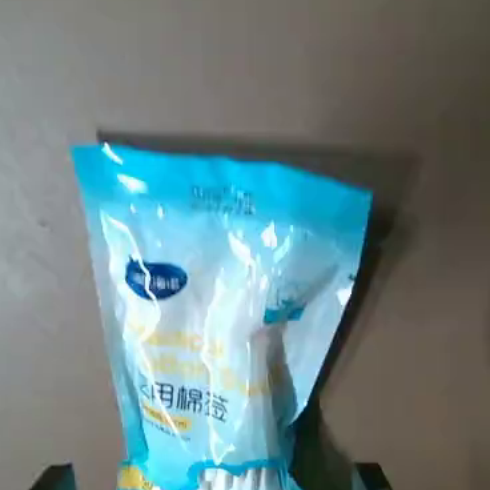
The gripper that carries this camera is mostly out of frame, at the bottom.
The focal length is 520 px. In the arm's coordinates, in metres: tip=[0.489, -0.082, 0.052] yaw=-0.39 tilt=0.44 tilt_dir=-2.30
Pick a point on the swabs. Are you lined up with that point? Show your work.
Swabs: at (220, 341)
Spot straight below the gripper: (238, 393)
Offset right in the image ≈ -0.007 m
Offset up in the image ≈ 0.020 m
Image right, in the arm's axes = (cos(yaw), sin(yaw)) = (cos(-0.39), sin(-0.39)) = (0.925, -0.380)
Image up, in the arm's axes = (-sin(yaw), cos(yaw)) = (0.380, 0.925)
Move = offset right * image right + offset up * image up = -0.007 * (0.925, -0.380) + 0.020 * (0.380, 0.925) = (0.001, 0.021) m
Goal = tip + move = (0.489, -0.082) + (0.001, 0.021) = (0.490, -0.061) m
Distance to move = sqrt(0.001^2 + 0.021^2) = 0.021 m
Lined up (within 0.02 m)? 0.021 >= 0.02, so no
